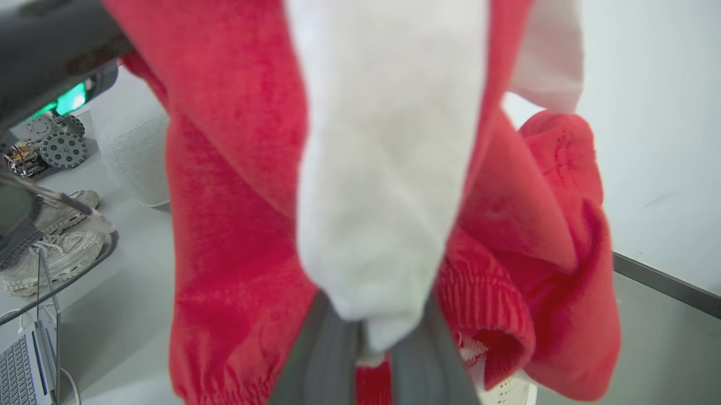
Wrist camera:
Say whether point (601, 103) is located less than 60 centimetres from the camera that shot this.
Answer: Yes
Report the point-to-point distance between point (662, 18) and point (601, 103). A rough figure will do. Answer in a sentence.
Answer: Measured point to point, point (662, 18) and point (601, 103) are 12 centimetres apart.
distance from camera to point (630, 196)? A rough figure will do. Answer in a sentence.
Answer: The photo places point (630, 196) at a depth of 42 centimetres.
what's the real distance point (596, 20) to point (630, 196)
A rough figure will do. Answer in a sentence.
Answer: From point (596, 20) to point (630, 196) it is 26 centimetres.
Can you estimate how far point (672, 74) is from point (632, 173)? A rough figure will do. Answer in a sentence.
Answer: The real-world distance between point (632, 173) and point (672, 74) is approximately 15 centimetres.
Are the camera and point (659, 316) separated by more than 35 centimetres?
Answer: Yes
